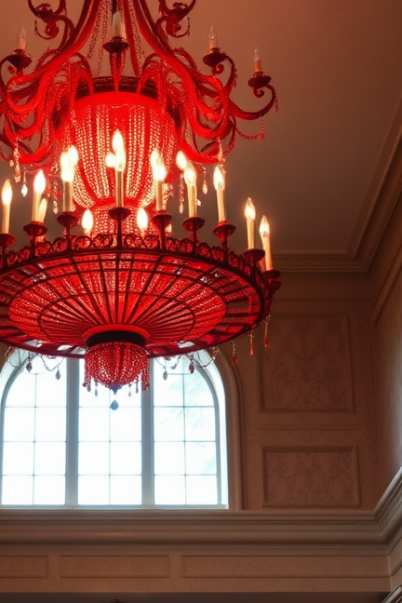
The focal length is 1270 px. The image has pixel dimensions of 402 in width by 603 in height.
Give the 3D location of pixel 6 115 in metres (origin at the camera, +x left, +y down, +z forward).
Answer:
(0.77, -0.74, 5.11)

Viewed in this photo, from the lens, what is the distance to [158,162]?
16.0ft

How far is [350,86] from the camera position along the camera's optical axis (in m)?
8.59

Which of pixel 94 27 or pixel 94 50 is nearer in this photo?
pixel 94 27

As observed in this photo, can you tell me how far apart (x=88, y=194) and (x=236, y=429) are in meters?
5.46

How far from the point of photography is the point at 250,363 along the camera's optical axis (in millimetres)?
10732

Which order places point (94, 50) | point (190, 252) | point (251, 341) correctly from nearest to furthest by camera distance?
point (190, 252)
point (94, 50)
point (251, 341)

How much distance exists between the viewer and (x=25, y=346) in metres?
5.33

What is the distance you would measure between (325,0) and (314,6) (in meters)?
0.07

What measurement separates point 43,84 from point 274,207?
5.22 m

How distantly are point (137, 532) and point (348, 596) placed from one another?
1736 millimetres

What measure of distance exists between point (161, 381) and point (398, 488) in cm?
253

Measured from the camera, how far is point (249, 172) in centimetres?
963

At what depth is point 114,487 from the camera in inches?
411

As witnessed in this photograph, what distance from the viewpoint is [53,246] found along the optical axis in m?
4.62

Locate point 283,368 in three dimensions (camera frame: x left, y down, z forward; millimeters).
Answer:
(-690, 569, 10731)

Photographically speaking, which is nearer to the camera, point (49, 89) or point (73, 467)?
point (49, 89)

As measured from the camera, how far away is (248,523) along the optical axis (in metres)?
9.83

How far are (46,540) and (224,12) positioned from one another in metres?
4.21

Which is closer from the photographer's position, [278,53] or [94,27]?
[94,27]

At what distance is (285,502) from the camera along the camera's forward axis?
1014 cm

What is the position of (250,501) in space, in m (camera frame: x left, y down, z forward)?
(-0.40, 1.60, 10.11)

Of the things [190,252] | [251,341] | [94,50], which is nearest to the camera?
[190,252]
